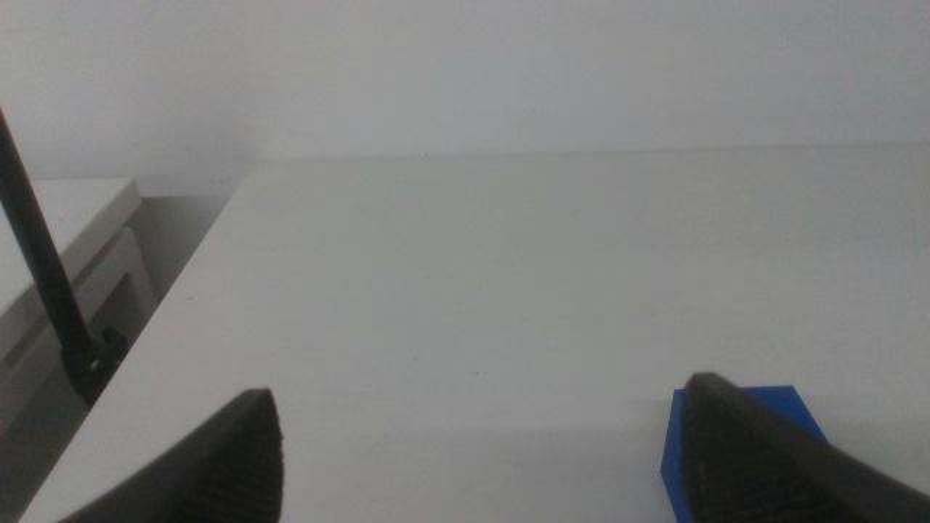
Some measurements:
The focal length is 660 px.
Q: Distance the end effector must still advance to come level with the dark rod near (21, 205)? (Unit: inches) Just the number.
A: 11.2
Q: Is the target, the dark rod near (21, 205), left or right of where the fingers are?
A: left
